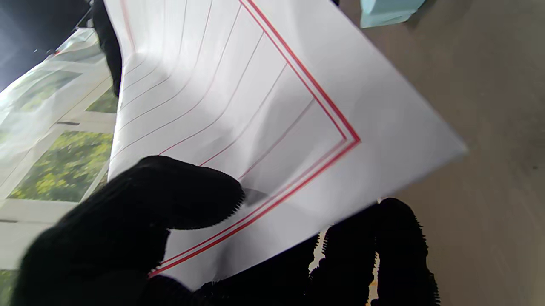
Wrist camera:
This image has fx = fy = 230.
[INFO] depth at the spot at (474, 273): 0.216m
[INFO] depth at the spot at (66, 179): 0.509m
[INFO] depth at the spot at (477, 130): 0.207m
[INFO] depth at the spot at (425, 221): 0.298m
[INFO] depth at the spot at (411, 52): 0.317m
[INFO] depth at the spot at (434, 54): 0.267m
